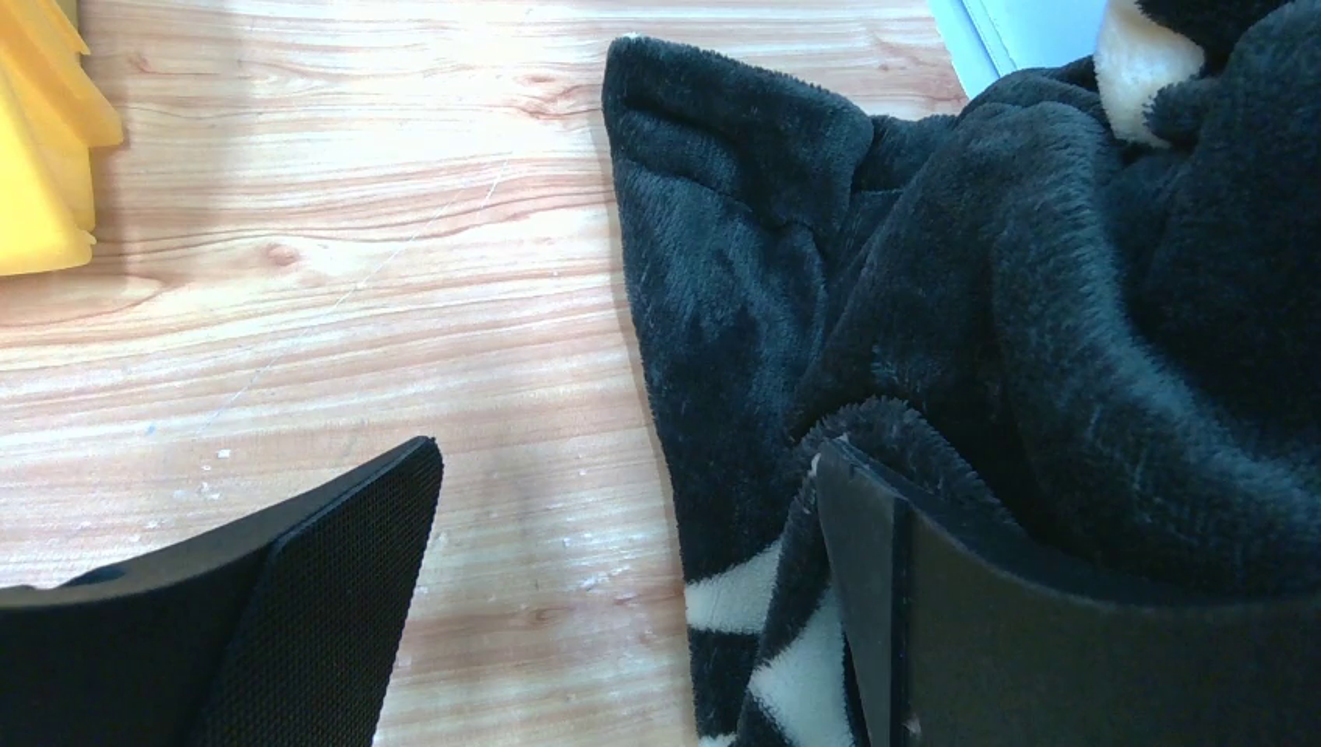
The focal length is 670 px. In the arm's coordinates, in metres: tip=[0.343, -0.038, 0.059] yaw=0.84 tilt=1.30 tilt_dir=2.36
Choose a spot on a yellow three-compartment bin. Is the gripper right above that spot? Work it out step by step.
Yellow three-compartment bin: at (56, 115)
Spot straight below the gripper: (605, 502)
Error right in the image ≈ -0.152 m
Error up in the image ≈ 0.088 m
Image right, in the arm's axes = (cos(yaw), sin(yaw)) = (cos(0.84), sin(0.84)) = (0.667, 0.745)
Image up, in the arm's axes = (-sin(yaw), cos(yaw)) = (-0.745, 0.667)
Move = error right * image right + error up * image up = -0.152 * (0.667, 0.745) + 0.088 * (-0.745, 0.667) = (-0.167, -0.055) m
New position = tip + move = (0.343, -0.038) + (-0.167, -0.055) = (0.176, -0.093) m
Distance to move = sqrt((-0.167)^2 + (-0.055)^2) = 0.176 m
Lined up (within 0.02 m)? 0.176 >= 0.02, so no
